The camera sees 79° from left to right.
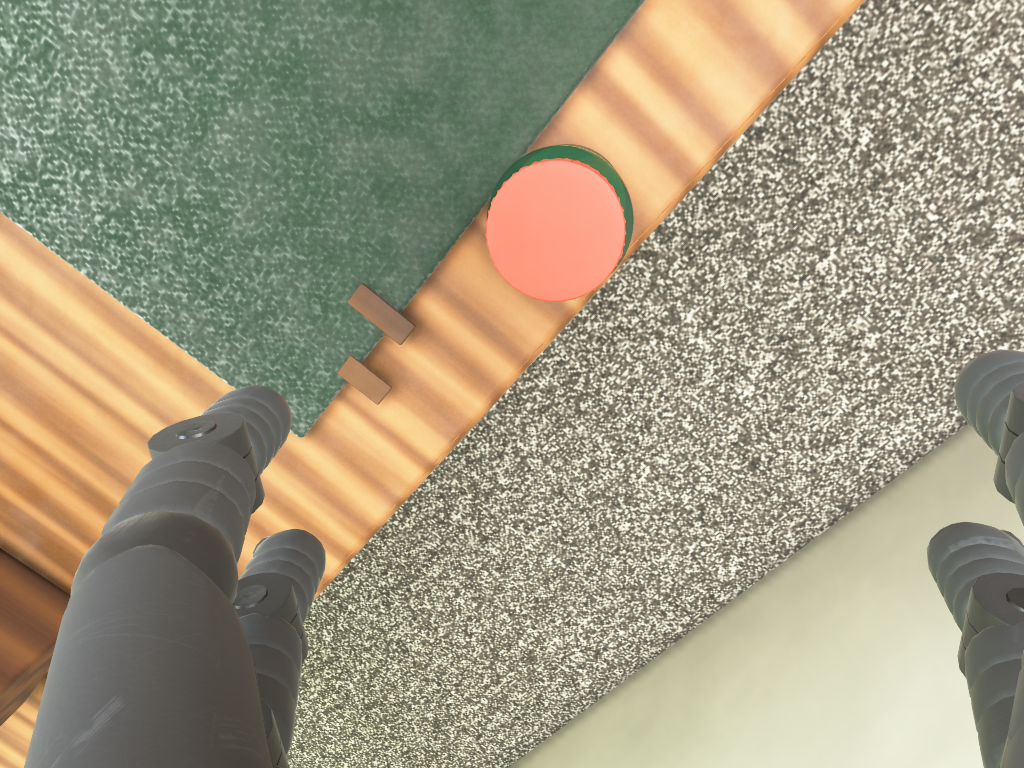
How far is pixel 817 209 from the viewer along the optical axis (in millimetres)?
1070

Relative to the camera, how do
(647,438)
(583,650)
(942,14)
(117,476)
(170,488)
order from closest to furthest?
(170,488) < (117,476) < (942,14) < (647,438) < (583,650)

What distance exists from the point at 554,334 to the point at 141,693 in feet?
1.37

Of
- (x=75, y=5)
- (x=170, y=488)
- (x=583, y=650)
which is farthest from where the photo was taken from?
(x=583, y=650)

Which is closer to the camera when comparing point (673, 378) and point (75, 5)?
point (75, 5)

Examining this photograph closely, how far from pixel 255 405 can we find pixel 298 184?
353 mm

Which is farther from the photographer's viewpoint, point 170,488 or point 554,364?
point 554,364

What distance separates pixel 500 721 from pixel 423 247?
4.943ft

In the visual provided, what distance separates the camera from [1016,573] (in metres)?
0.11

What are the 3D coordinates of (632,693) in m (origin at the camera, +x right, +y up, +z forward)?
(0.279, -0.716, 1.444)

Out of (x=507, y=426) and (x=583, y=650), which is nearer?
(x=507, y=426)

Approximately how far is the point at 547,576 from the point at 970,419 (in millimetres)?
1376

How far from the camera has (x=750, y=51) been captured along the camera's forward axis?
0.38 m

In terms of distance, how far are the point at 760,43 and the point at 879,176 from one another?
820 millimetres

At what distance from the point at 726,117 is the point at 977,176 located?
2.966ft

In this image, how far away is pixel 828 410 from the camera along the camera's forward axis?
3.923ft

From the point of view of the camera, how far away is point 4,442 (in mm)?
558

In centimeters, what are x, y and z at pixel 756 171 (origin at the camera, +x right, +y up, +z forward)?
(41.5, 36.1, 106.0)

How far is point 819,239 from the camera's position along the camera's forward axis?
1087 mm

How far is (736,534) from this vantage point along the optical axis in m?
1.32

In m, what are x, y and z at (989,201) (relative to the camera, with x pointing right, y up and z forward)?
(0.790, 0.302, 1.033)

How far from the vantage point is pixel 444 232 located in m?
0.43

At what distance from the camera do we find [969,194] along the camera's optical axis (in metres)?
1.03
